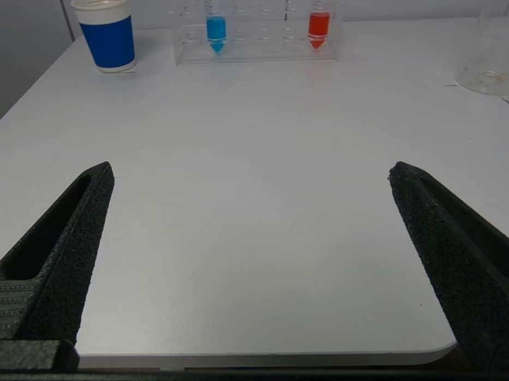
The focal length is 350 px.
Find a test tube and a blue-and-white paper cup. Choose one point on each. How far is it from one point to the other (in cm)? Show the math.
Test tube: at (320, 16), depth ≈ 50.1 cm
Blue-and-white paper cup: at (102, 8), depth ≈ 45.3 cm
Difference across the image ≈ 29.6 cm
Depth difference = 50.1 - 45.3 = 4.8 cm
Straight-line distance = sqrt(difference across the image^2 + depth difference^2) = sqrt(29.6^2 + 4.8^2) = 30.0 cm
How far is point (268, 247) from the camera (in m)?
0.27
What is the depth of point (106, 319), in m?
0.23
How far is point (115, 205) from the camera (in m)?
0.31
